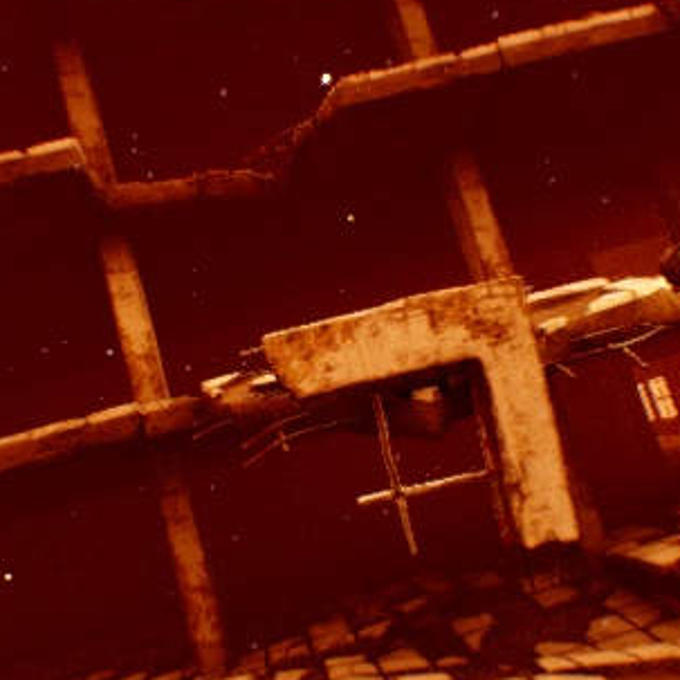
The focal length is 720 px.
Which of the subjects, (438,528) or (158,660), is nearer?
(158,660)

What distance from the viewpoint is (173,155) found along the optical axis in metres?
14.2

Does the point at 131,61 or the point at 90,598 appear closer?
the point at 131,61

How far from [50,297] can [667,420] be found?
20903mm

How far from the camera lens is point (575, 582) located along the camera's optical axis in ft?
31.1

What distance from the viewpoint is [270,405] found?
580 cm

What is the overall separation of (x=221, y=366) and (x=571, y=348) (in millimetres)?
12048

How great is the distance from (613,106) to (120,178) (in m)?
9.24

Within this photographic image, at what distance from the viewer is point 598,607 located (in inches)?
340

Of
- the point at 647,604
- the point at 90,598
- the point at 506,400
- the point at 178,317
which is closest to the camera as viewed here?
the point at 506,400

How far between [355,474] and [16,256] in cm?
986

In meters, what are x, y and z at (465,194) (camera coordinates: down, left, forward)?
(-2.06, -1.75, 10.24)

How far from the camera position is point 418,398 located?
15.2ft

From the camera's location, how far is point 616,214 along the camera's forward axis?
16.7 m

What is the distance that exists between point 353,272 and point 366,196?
401cm

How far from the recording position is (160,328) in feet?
48.7

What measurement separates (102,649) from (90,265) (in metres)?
6.74

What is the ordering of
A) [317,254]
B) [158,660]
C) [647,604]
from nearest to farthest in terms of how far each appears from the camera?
[647,604]
[158,660]
[317,254]

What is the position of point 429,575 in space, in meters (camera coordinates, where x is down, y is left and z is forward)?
(3.53, -1.32, 10.85)

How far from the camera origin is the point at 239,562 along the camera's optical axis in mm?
16230

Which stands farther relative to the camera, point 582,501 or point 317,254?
point 317,254

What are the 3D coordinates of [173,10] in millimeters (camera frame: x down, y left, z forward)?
(-4681, 2375, 10091)

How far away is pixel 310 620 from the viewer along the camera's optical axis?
10.4 meters
